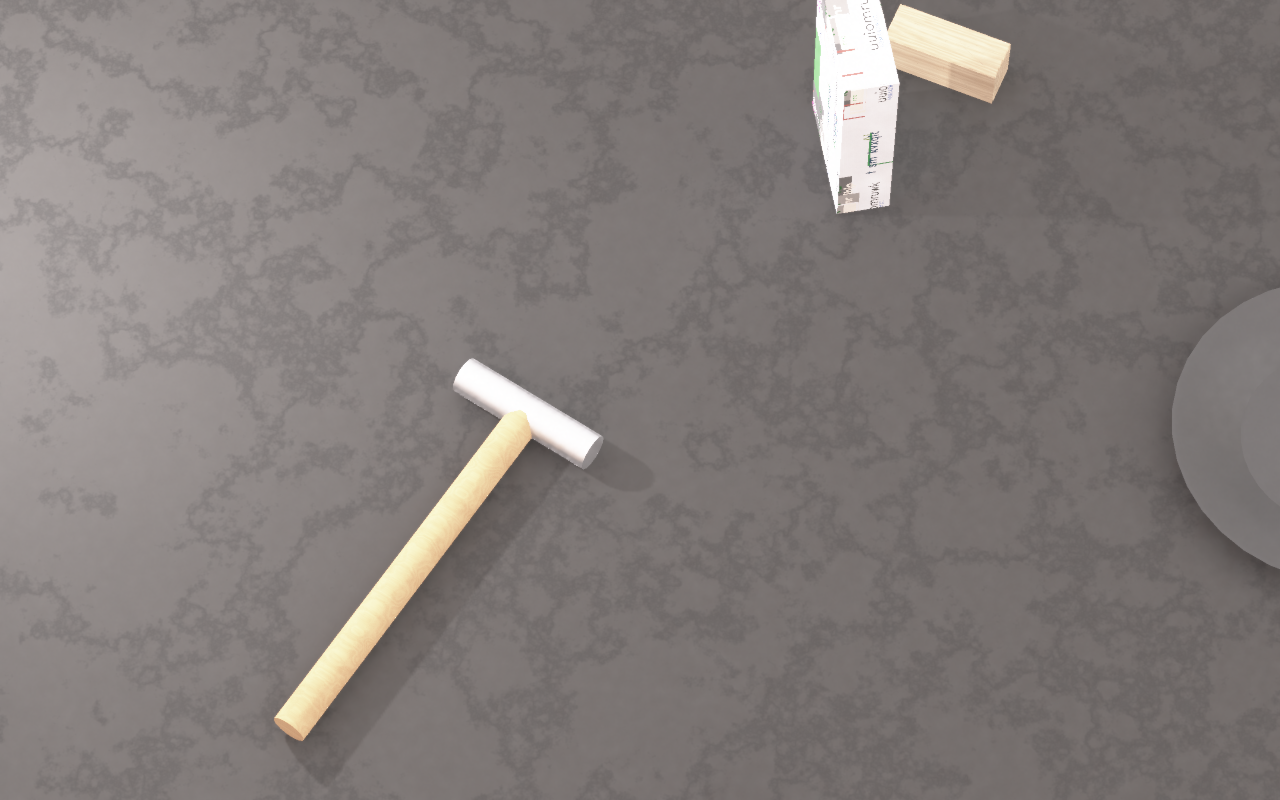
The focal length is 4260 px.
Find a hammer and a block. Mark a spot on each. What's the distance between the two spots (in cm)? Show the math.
Hammer: at (440, 529), depth ≈ 293.6 cm
Block: at (948, 53), depth ≈ 308.3 cm
Gap in the image plane ≈ 49.6 cm
Depth gap = 308.3 − 293.6 = 14.7 cm
Distance = √(gap in the image plane² + depth gap²) = √(49.6² + 14.7²) = 51.7 cm
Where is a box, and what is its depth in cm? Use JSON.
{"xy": [855, 101], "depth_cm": 292.6}
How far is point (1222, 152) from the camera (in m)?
3.087
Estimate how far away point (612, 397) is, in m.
3.006
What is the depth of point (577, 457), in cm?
296.4
